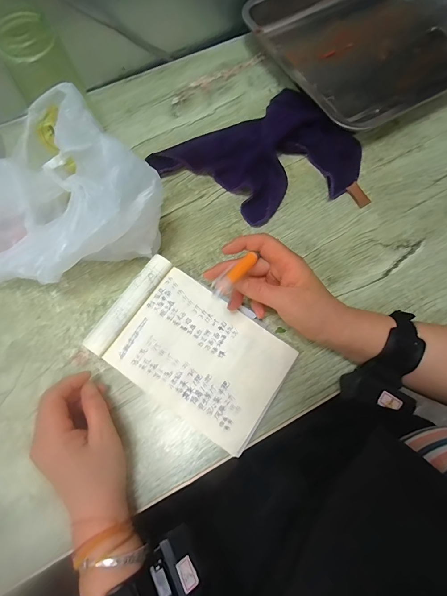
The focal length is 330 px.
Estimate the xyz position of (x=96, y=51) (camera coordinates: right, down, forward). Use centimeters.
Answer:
(-18.3, -35.4, 47.4)

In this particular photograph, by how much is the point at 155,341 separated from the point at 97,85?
0.41 m

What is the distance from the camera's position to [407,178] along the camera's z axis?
0.46 m

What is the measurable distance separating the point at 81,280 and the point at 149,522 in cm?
31.3

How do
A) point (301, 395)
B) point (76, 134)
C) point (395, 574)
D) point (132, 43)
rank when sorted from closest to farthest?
point (395, 574)
point (76, 134)
point (301, 395)
point (132, 43)

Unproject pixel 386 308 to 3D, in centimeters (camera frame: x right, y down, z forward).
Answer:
(19.6, 1.3, 39.7)

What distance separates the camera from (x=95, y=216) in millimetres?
316

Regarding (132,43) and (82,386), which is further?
(132,43)

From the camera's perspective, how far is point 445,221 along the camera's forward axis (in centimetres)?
43.8

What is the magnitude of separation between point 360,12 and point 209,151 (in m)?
0.40

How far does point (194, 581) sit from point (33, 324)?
1.015 ft

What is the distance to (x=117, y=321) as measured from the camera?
14.11 inches

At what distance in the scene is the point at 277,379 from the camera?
0.36 m

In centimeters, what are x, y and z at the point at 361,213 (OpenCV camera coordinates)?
(18.6, -11.4, 44.5)

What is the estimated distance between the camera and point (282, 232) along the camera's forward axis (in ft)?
1.41

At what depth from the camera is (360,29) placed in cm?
55.7

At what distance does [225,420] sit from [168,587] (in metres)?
0.14

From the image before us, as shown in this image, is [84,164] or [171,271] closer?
[84,164]

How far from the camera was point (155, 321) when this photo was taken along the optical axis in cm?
36.8

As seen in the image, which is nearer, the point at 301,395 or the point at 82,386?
the point at 82,386

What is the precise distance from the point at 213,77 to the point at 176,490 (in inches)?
22.62

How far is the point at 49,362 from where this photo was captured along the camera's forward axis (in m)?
0.37

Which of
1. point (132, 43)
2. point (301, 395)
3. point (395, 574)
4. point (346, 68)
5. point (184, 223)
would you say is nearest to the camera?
point (395, 574)
